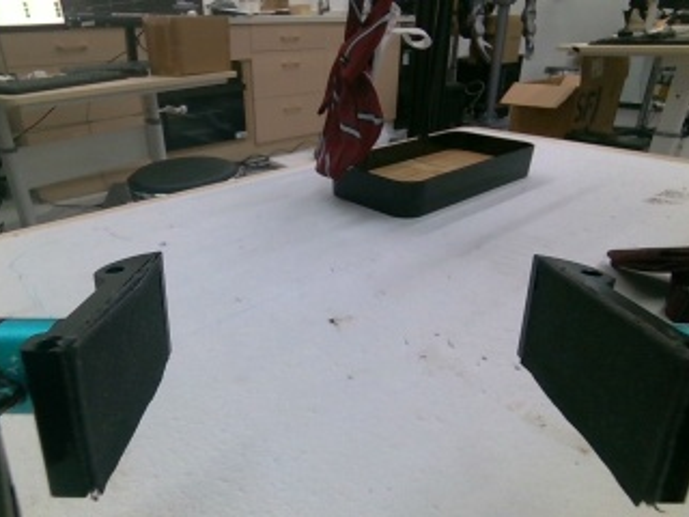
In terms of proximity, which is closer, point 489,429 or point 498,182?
point 489,429

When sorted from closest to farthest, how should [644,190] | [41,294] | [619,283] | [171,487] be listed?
[171,487] < [41,294] < [619,283] < [644,190]

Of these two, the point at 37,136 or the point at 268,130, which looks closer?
the point at 37,136

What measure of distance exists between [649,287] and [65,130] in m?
2.467

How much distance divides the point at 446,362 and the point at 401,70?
3.452m

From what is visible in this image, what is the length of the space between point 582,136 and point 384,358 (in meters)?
2.247

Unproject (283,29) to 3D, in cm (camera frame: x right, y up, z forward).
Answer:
(-36.6, 135.0, 272.0)

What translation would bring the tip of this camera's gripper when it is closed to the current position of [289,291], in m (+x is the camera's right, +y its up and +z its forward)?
(-0.031, -0.012, 0.156)

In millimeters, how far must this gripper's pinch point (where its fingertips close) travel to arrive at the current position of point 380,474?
83

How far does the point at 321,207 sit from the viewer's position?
1.292 feet

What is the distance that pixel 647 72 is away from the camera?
3.723 metres

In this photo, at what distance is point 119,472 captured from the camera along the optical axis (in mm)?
156

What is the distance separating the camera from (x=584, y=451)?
0.576 ft

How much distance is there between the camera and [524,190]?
0.441 m

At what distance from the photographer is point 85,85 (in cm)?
129.6

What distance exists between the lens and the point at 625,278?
11.47 inches

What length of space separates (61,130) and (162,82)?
1065 mm

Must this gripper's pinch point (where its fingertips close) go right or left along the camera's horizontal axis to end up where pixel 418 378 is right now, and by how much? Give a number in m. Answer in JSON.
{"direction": "right", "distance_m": 0.033}

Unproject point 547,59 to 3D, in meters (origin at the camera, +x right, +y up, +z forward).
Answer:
(1.596, 1.577, 3.849)

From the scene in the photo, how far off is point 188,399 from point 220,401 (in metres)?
0.014

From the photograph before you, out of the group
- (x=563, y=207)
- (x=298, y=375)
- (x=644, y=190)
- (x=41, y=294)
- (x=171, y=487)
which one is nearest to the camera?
(x=171, y=487)

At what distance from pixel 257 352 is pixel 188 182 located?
1.057 meters

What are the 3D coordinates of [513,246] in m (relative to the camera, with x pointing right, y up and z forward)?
(0.115, 0.008, 0.333)

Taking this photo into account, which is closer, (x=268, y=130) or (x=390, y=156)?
(x=390, y=156)

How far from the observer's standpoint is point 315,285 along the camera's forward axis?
0.911ft

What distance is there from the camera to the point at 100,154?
1.734m

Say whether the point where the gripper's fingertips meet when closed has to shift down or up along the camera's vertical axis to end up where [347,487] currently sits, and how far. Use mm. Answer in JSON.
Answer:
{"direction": "down", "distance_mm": 69}
